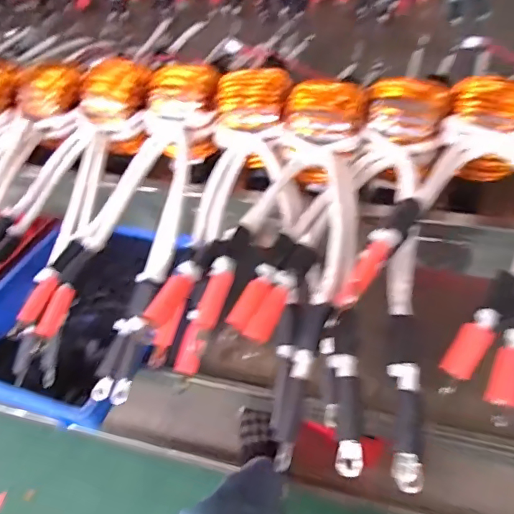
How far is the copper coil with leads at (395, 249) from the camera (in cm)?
32.0
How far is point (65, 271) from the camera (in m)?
0.387
